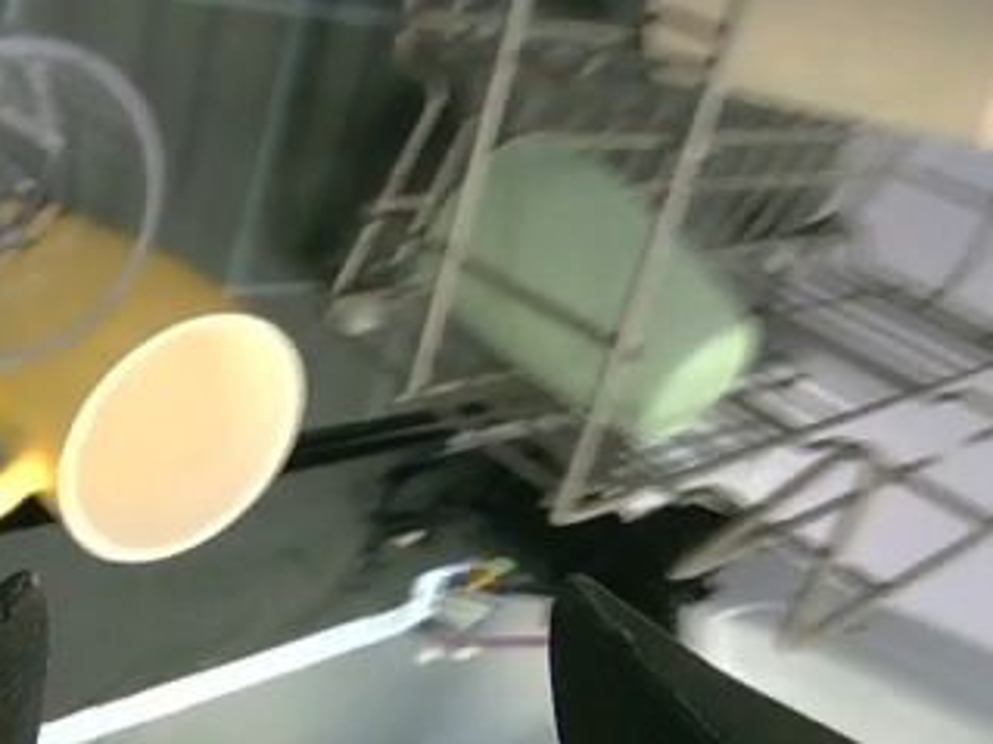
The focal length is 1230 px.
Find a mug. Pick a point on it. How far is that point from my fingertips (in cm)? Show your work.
Where the fingertips would meet: pixel (296, 605), depth: about 14.9 cm
Mug: pixel (150, 424), depth: about 33.6 cm
Forward = object depth - fingertip depth = 33.6 - 14.9 = 18.7 cm
Right of the fingertips: about -4.4 cm
Down from the fingertips: about -2.7 cm
Straight-line distance = sqrt(forward^2 + right^2 + down^2) = sqrt(18.7^2 + (-4.4)^2 + (-2.7)^2) = 19.4 cm
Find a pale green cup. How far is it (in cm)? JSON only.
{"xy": [558, 228], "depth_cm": 42.3}
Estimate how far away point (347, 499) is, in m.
0.59
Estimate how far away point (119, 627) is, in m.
0.53
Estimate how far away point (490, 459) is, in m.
0.65
